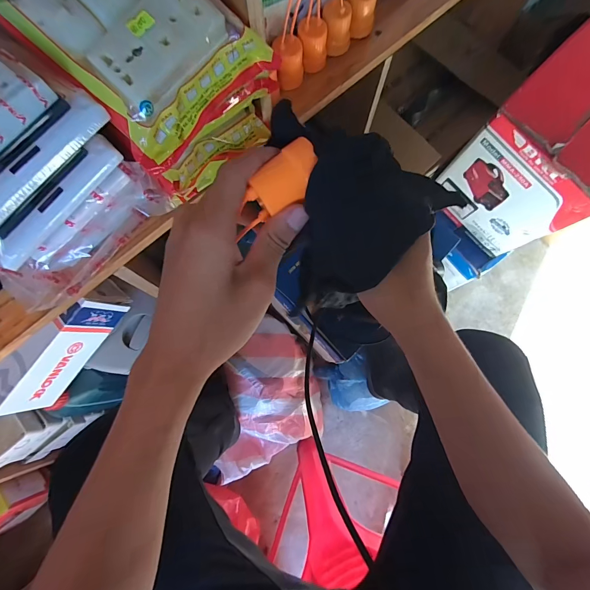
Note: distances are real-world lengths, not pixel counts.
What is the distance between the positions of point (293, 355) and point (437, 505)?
16.40 inches

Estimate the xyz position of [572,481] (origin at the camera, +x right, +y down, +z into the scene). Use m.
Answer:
(0.883, 0.594, 1.019)

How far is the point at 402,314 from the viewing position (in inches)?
9.09

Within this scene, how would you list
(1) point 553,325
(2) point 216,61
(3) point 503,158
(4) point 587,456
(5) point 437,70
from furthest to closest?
(1) point 553,325 > (4) point 587,456 > (5) point 437,70 > (3) point 503,158 > (2) point 216,61

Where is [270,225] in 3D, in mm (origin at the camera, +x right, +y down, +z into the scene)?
(-16, -45, 207)

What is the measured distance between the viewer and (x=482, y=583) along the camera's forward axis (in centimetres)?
38.2

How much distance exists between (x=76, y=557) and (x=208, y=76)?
0.360 metres

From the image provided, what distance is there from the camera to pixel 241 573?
0.340 m

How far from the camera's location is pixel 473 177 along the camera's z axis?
64.8 centimetres

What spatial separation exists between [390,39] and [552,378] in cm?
120.3

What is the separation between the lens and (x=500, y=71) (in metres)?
0.788

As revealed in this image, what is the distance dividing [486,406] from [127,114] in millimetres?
361

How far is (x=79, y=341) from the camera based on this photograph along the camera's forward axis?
1.747ft

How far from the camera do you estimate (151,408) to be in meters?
0.198

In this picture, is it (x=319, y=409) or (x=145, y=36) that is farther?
(x=319, y=409)

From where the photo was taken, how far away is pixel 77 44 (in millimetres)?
237

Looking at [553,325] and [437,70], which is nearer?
[437,70]

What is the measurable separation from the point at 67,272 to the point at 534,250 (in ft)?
4.331

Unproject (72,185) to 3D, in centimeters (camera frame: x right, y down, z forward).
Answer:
(-19.5, -9.6, 28.0)

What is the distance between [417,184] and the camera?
0.225 m

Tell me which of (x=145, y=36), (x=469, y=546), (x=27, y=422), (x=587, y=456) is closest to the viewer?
(x=145, y=36)

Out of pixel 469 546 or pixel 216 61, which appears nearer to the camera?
pixel 216 61

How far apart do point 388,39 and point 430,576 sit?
726mm
